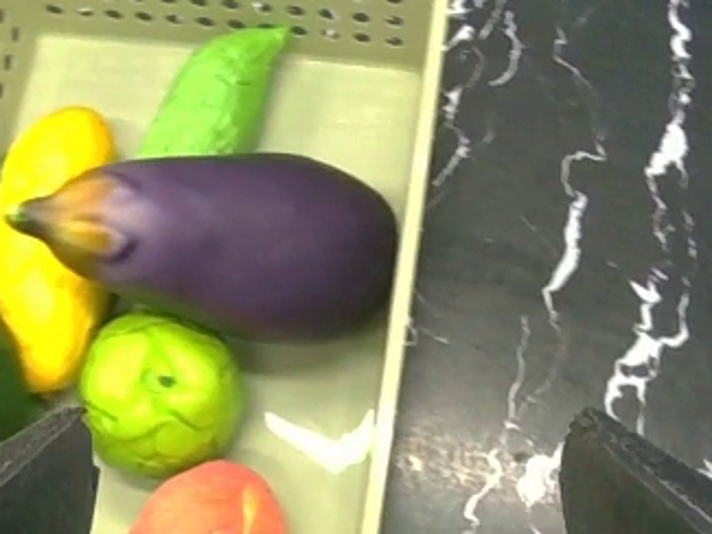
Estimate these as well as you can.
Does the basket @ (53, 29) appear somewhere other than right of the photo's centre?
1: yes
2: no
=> 1
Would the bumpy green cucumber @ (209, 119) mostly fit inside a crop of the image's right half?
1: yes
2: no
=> 2
